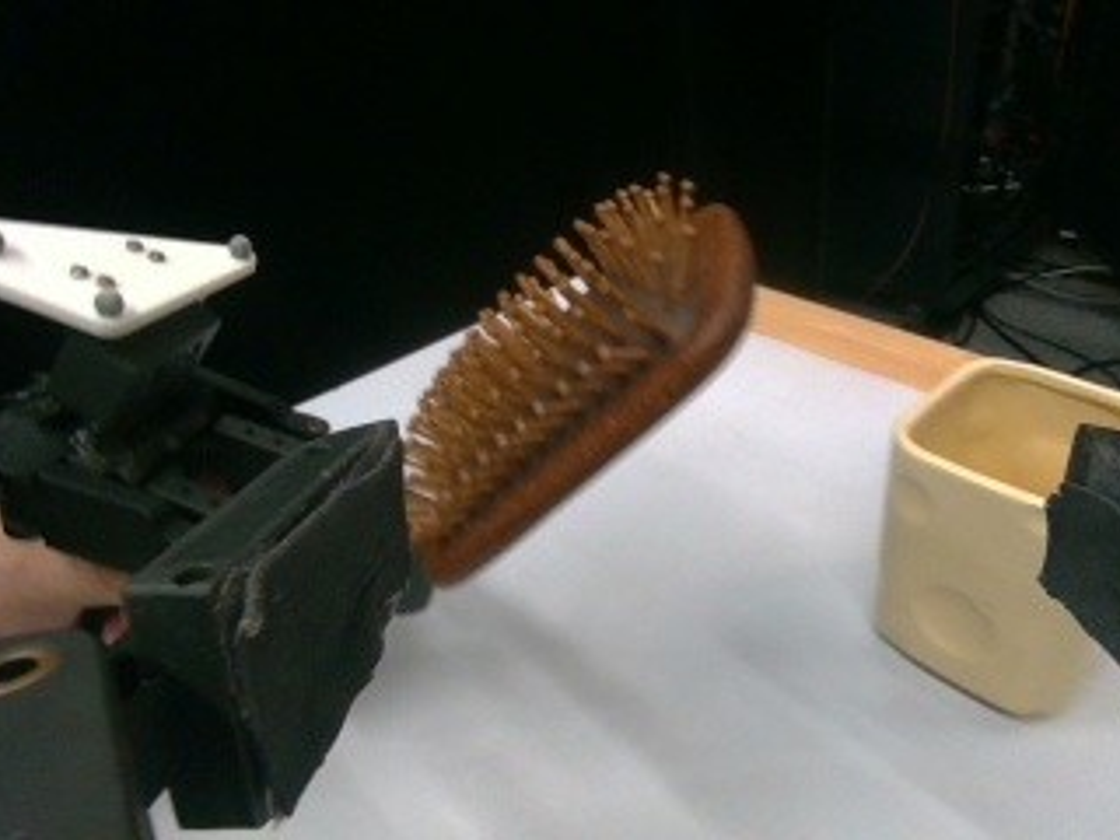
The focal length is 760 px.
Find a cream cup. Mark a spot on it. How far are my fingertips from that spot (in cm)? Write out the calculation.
Where the fingertips would meet: pixel (709, 477), depth ≈ 11.2 cm
Cream cup: pixel (1006, 533), depth ≈ 25.0 cm
Ahead = object depth − fingertip depth = 25.0 − 11.2 = 13.8 cm
Right of the fingertips ≈ 10.9 cm
Down from the fingertips ≈ 2.9 cm
Total distance = √(ahead² + right² + down²) = √(13.8² + 10.9² + 2.9²) = 17.8 cm
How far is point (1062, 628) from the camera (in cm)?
26.0
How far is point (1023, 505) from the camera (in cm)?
24.0
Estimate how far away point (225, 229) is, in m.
1.045
